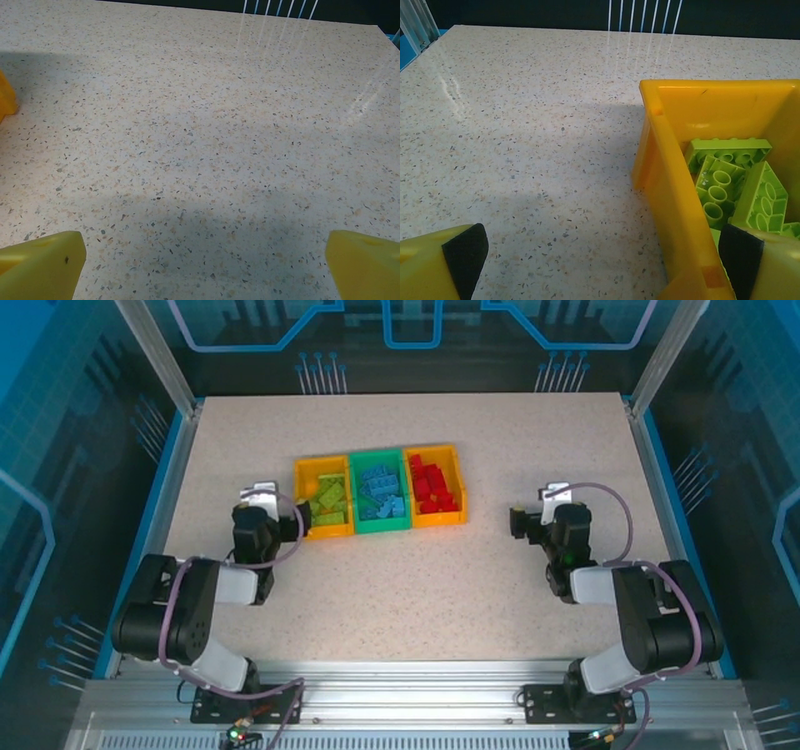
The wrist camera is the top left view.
What lateral and vertical jog brings the TCP onto the line toward the orange bin @ column 6, row 97 (centimeters)? The alignment correction needed for the orange bin @ column 6, row 97 in the gripper's own frame is 17.2cm to the left and 2.2cm up.
